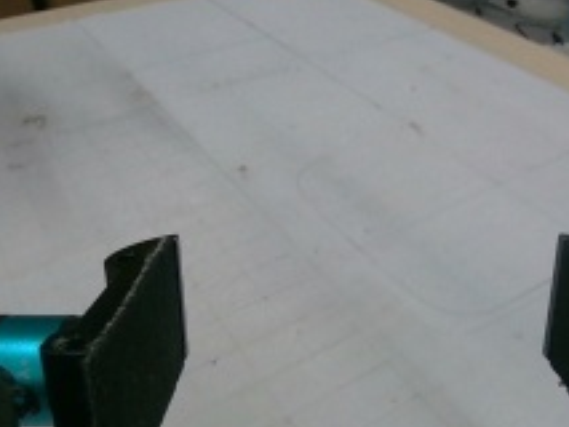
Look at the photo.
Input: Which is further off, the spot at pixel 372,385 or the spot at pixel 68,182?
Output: That would be the spot at pixel 68,182.
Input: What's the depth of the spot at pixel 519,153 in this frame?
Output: Estimated at 35.8 centimeters.
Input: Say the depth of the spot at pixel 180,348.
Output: 10.6 centimeters, roughly.
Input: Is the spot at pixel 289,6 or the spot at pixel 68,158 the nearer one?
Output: The spot at pixel 68,158 is closer to the camera.
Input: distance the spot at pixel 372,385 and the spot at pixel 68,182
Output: Roughly 21.8 centimeters in a straight line.
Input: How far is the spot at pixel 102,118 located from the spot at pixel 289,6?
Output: It's about 24.9 centimeters.
